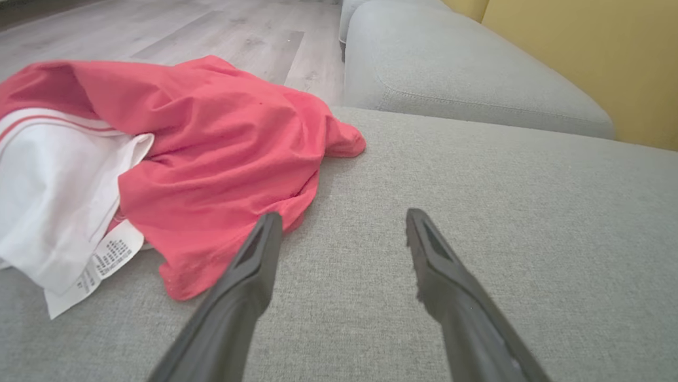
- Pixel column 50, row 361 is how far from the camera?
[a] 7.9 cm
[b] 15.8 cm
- [b]
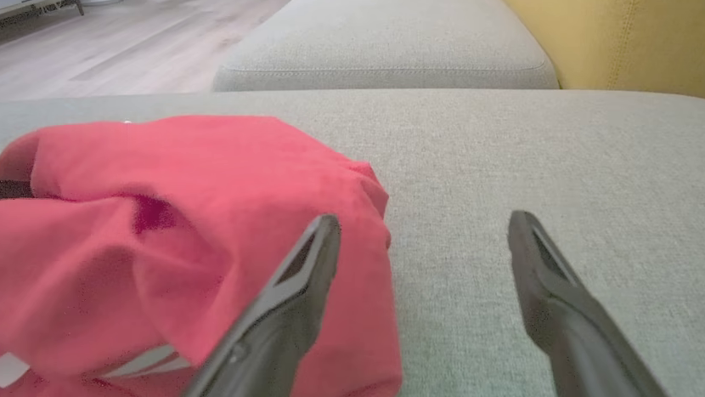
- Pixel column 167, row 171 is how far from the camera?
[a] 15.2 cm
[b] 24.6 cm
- [a]
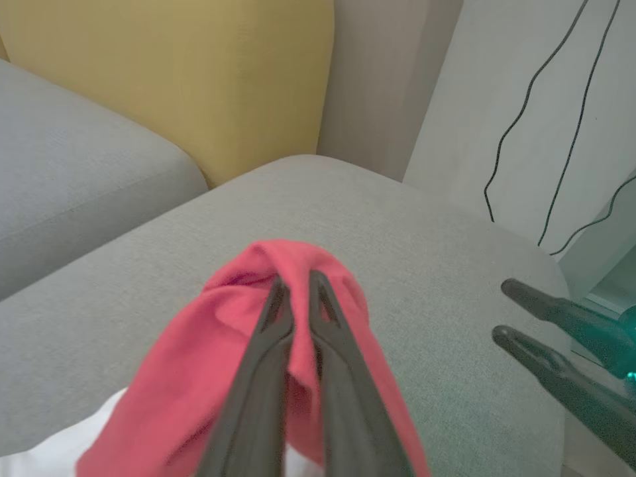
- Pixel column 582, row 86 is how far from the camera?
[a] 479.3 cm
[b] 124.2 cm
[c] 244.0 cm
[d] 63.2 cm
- [d]
